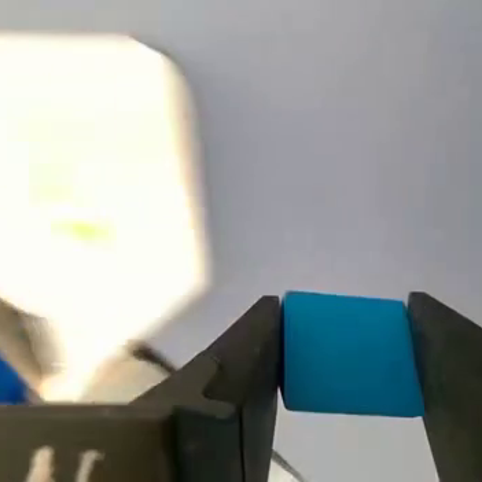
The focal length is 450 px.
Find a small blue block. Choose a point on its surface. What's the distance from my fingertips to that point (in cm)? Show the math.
Where the fingertips would meet: at (337, 312), depth ≈ 10.9 cm
Small blue block: at (350, 352), depth ≈ 9.0 cm
Ahead = object depth - fingertip depth = 9.0 - 10.9 = -1.9 cm
Right of the fingertips ≈ 0.1 cm
Down from the fingertips ≈ 0.5 cm
Total distance = √(ahead² + right² + down²) = √((-1.9)² + 0.1² + 0.5²) = 2.0 cm
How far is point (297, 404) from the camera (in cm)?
8.3
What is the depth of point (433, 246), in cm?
15.0
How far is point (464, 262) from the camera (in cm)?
14.6
